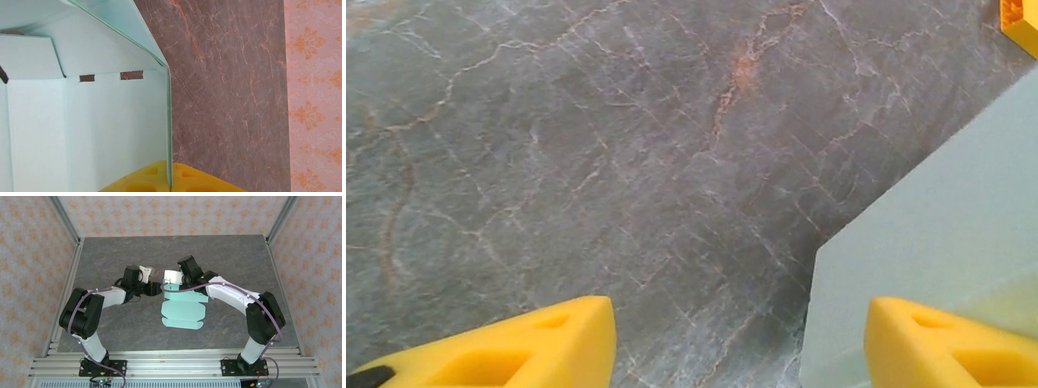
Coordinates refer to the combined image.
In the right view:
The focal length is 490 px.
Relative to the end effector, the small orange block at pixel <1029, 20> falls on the right.
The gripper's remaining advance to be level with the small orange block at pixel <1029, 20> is 8.9 in.
